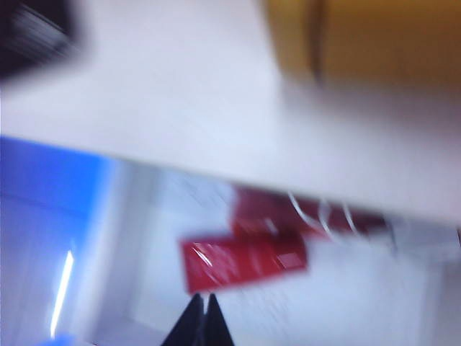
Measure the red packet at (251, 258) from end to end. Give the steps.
Real size ≈ 11.7 cm
Opposite edges: (185, 267), (306, 252)
Apparent size = √((306 − 185)² + (267 − 252)²) = 122 px
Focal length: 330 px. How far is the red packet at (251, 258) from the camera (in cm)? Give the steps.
Depth = focal length × real size ÷ apparent size = 330 × 11.7 ÷ 122 = 31.6 cm
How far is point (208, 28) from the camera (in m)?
0.17
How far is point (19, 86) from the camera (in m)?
0.19
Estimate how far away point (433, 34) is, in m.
0.09
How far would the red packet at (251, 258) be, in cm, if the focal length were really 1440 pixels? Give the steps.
Depth = focal length × real size ÷ apparent size = 1440 × 11.7 ÷ 122 = 138.1 cm
